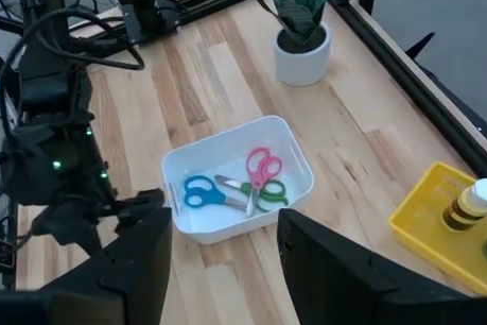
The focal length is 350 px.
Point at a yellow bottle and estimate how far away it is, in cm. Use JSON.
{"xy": [476, 202], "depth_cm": 37.8}
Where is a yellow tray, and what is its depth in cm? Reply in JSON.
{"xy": [451, 250], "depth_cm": 43.8}
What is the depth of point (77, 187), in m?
0.413
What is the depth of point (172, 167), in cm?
54.1
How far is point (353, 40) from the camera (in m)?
0.651
